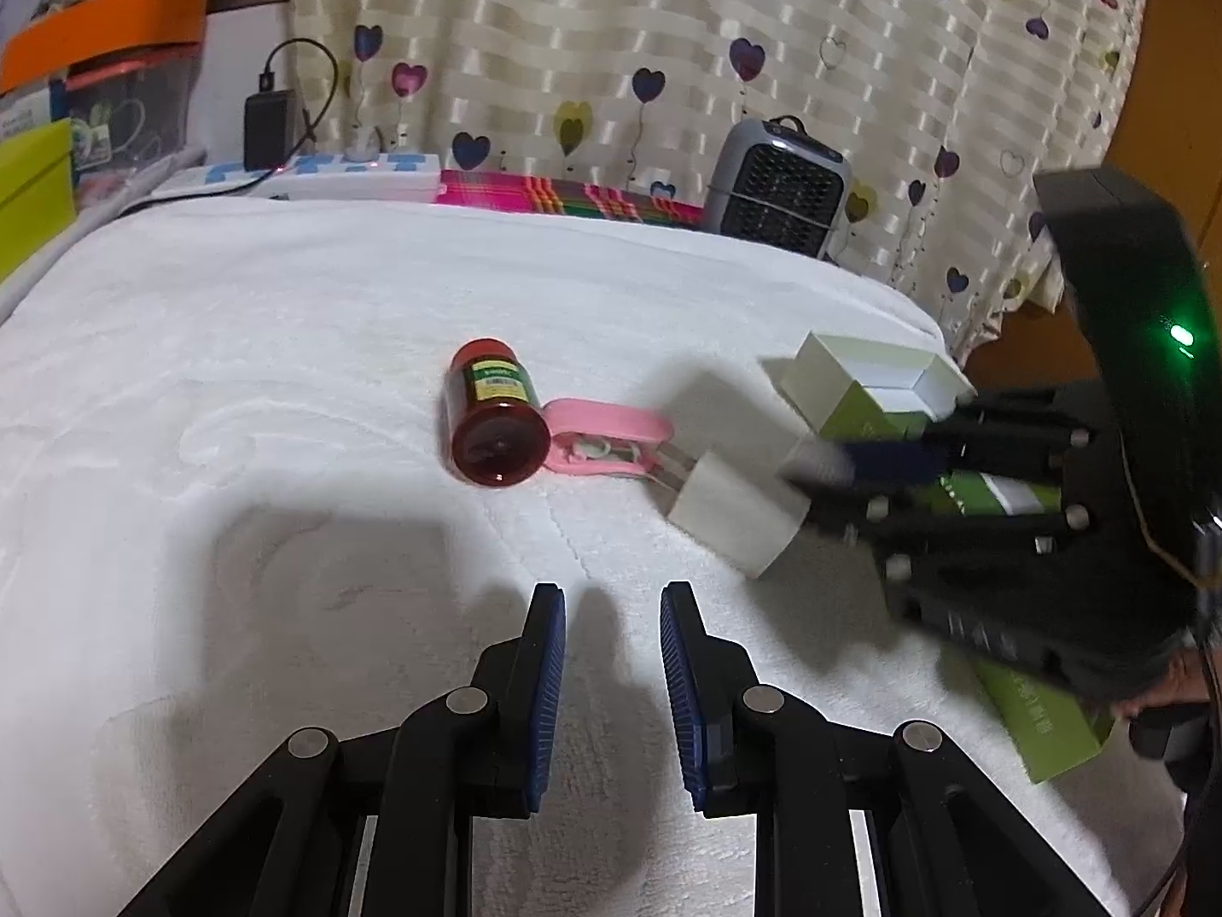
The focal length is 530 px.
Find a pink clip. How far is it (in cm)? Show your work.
Position in the image: (597, 440)
Endpoints: (607, 473), (608, 403)
Size in pixels = sqrt((608 - 607)^2 + (473 - 403)^2) = 70 px
True size: about 2.5 cm
Distance from the camera = focal length * true size / size in pixels = 530 * 2.5 / 70 = 18.9 cm
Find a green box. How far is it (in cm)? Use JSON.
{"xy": [853, 389], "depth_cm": 22.2}
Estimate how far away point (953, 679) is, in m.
0.163
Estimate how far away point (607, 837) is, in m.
0.106
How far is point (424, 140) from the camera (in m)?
0.518
